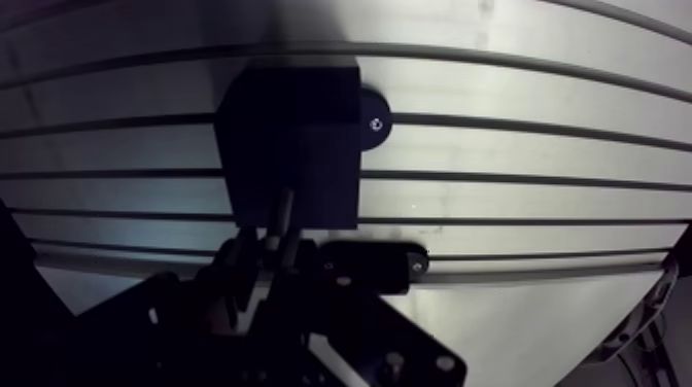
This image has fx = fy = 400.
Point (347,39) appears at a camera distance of 224 mm.
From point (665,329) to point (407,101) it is 2168 mm.
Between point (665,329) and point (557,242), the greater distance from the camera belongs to point (665,329).
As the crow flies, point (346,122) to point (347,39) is 71 mm.
